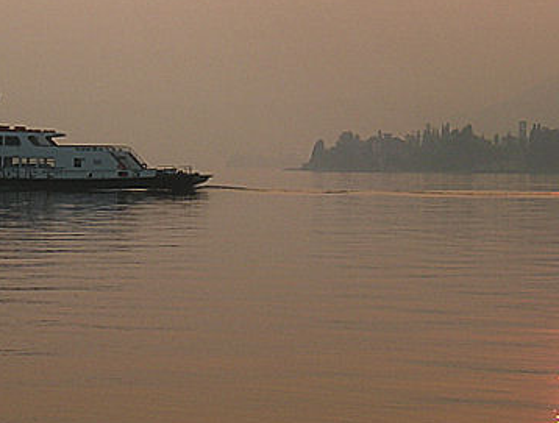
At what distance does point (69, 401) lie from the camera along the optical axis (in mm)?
23748

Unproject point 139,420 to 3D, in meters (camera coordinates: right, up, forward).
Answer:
(-2.16, -3.24, 22.07)

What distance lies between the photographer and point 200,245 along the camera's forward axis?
66607 mm

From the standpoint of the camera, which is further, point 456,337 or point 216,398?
point 456,337

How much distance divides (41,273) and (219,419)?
1046 inches

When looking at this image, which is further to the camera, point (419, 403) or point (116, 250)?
point (116, 250)

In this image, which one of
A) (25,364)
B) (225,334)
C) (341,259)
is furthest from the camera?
(341,259)

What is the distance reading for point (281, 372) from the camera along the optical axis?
27165mm

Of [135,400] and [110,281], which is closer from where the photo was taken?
[135,400]

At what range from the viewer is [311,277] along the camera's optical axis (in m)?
49.7

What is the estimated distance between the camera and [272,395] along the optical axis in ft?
80.2

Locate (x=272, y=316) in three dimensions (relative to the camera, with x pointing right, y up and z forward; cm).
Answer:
(-18, -273, 3707)

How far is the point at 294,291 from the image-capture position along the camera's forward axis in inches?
1746

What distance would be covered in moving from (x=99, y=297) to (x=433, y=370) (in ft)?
53.7

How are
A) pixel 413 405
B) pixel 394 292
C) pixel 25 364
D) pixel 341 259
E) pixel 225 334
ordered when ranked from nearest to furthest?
pixel 413 405, pixel 25 364, pixel 225 334, pixel 394 292, pixel 341 259

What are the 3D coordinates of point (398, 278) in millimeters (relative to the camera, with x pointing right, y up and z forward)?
(4081, -2288, 48222)

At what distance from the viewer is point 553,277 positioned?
48800 millimetres

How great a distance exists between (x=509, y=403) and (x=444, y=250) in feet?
134

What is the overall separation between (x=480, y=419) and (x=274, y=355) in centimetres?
821

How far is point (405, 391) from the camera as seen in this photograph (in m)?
24.5

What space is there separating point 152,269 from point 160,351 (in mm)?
21291

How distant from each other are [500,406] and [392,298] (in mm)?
18167

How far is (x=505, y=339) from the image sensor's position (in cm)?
3165
